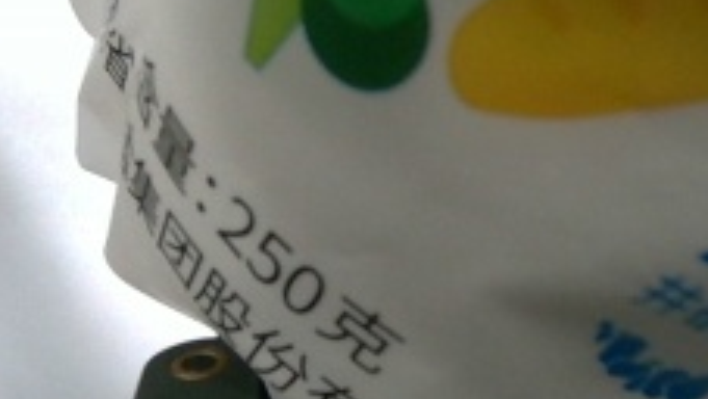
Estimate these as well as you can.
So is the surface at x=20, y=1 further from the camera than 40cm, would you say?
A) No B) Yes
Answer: A)
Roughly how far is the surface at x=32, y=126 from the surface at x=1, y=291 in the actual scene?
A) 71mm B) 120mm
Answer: A)
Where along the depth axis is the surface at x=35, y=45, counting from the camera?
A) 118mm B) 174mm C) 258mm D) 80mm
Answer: C)
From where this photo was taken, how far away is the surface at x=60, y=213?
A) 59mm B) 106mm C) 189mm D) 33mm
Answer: C)
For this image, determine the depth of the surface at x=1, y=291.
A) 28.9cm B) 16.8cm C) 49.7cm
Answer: B)
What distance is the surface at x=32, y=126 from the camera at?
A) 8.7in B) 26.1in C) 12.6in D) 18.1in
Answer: A)
